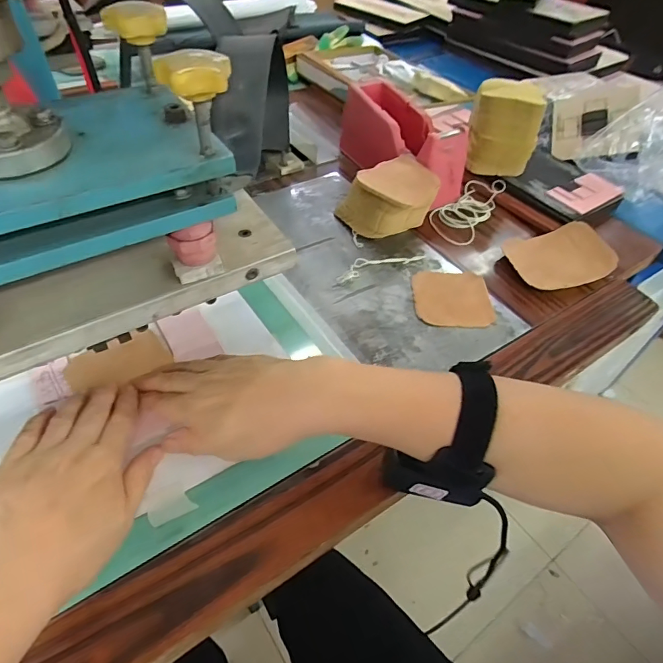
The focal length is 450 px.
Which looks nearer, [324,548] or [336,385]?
[336,385]

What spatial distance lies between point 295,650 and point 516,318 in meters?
0.492

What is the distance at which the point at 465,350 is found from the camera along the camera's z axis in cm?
42.4

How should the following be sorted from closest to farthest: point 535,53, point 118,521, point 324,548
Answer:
point 118,521 < point 324,548 < point 535,53

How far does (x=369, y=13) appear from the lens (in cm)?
99.2

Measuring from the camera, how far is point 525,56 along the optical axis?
2.693 feet

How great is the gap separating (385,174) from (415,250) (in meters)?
0.094

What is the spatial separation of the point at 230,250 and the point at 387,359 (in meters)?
0.172

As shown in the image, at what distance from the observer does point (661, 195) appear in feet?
1.880

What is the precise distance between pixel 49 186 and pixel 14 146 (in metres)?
0.024

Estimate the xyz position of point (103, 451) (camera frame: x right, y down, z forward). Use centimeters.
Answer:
(-15.3, 8.0, 29.9)

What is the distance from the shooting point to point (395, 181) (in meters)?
0.508

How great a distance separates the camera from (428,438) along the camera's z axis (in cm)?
26.7

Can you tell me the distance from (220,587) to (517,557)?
0.881 metres

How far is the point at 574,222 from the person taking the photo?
527mm

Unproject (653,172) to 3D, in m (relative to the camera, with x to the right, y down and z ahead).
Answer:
(0.408, -0.202, 0.563)

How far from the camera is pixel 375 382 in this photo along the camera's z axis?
0.920ft

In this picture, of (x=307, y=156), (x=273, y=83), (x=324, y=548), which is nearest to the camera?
(x=324, y=548)

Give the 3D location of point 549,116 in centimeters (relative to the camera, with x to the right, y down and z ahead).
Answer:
(32.7, -32.2, 66.6)

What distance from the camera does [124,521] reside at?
0.928 feet

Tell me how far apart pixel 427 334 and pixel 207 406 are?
9.02 inches

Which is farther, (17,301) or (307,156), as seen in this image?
(307,156)
